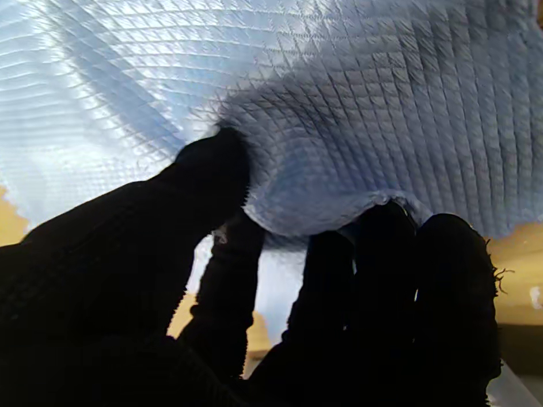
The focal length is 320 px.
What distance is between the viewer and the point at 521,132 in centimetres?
8.3

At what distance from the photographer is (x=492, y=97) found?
7.9 cm

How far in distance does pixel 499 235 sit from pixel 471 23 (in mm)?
74

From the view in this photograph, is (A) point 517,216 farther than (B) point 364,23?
Yes

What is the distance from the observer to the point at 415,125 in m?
0.089

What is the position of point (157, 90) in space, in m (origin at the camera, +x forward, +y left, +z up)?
(0.109, 0.039, 0.039)

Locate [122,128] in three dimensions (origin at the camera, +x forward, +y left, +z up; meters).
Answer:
(0.124, 0.058, 0.029)

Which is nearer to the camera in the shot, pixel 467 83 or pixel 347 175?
pixel 467 83

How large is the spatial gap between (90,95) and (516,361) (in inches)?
9.69

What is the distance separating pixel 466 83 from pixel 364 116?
0.086 feet

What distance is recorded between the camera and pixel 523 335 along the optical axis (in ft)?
0.504

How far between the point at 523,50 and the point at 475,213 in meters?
0.050

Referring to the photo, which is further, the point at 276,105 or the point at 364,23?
the point at 276,105

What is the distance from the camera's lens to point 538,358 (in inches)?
6.42

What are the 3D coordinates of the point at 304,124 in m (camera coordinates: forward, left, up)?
(0.099, -0.010, 0.024)

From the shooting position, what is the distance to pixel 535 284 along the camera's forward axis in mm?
126

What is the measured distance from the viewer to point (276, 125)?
0.101 m

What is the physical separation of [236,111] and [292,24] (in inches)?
1.23

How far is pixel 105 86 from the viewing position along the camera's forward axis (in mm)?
114

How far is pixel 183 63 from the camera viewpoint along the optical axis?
99 mm
